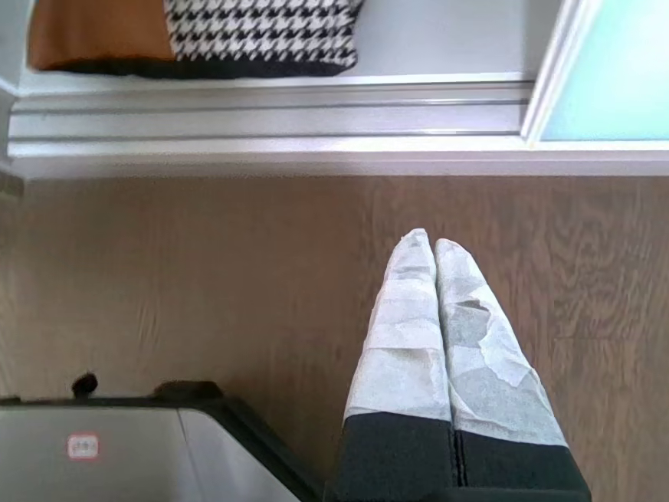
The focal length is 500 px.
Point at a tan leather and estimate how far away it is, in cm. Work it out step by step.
Location: (80, 29)
Edges: (28, 35), (168, 35)
Size in the image = 168 - 28 = 140 px
Physical size ~ 17.6 cm
Depth = focal length * physical size / size in the image = 500 * 17.6 / 140 = 62.9 cm
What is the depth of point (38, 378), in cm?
74.7
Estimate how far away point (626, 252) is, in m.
0.67
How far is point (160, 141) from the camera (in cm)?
69.2
